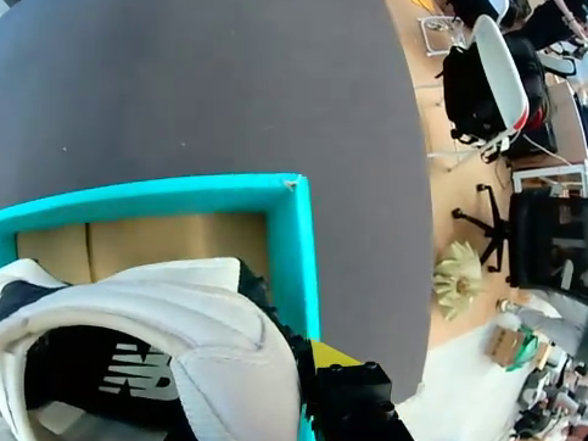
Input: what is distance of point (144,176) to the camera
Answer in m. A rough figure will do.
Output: Approximately 0.25 metres
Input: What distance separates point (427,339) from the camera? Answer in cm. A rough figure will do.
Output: Approximately 34 centimetres
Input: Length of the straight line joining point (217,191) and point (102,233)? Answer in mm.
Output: Approximately 189 millimetres
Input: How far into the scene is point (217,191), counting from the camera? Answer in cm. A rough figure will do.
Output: Approximately 15 centimetres
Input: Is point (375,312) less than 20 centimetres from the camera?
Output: No
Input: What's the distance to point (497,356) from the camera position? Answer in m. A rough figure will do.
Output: Approximately 1.33 metres
